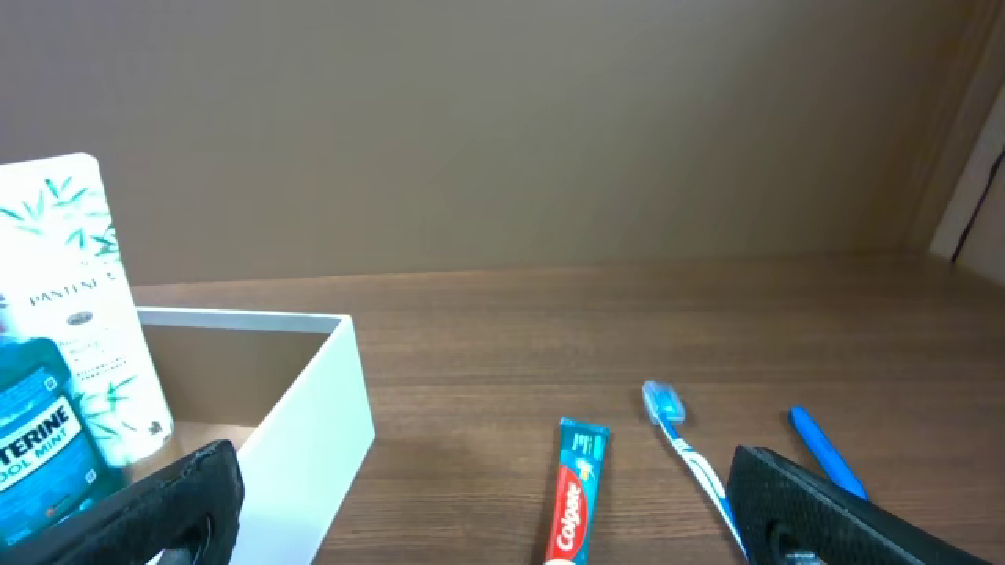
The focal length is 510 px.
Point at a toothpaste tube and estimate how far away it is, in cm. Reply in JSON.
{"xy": [584, 437], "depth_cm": 34.8}
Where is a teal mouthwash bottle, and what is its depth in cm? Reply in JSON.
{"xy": [57, 479], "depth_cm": 26.3}
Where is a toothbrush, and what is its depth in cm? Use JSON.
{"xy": [665, 407], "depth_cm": 37.2}
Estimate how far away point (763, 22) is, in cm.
51.5
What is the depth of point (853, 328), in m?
0.474
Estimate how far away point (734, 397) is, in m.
0.393
